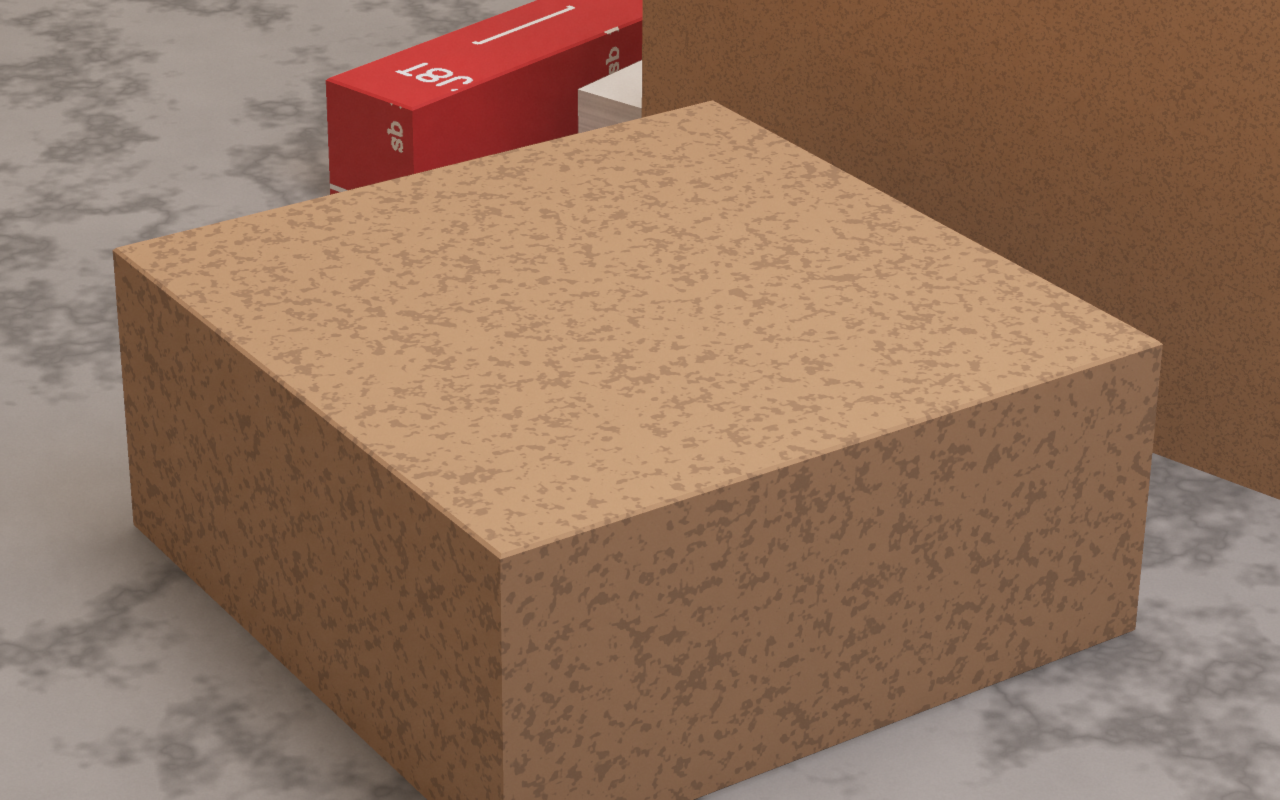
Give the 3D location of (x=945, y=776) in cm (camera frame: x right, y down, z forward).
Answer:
(7.3, 9.0, 73.7)

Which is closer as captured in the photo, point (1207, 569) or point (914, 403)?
point (914, 403)

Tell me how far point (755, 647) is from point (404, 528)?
87mm

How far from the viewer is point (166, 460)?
2.652ft

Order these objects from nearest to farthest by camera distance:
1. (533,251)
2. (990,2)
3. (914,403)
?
(914,403) < (533,251) < (990,2)

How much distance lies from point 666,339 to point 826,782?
0.375 feet

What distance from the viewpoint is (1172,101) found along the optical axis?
83.8cm

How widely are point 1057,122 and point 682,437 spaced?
8.13 inches

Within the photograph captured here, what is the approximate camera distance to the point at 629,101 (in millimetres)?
1011

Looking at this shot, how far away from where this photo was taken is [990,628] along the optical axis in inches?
30.06

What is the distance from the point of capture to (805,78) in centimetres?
92.2

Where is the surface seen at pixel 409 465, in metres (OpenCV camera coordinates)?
(-0.052, 0.015, 0.698)

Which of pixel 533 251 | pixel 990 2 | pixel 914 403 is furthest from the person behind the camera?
pixel 990 2

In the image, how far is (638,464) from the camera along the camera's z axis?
27.55 inches

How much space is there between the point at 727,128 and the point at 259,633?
0.205 m

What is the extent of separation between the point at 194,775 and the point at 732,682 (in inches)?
5.14

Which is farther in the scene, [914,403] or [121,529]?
[121,529]

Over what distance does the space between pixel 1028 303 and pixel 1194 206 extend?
0.091m

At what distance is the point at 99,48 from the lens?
116.3 cm

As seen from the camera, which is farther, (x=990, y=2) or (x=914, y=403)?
(x=990, y=2)

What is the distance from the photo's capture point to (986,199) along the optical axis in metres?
0.892

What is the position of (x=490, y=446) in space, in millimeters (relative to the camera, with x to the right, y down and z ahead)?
(-34, 11, 707)

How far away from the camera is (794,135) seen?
93.3 centimetres
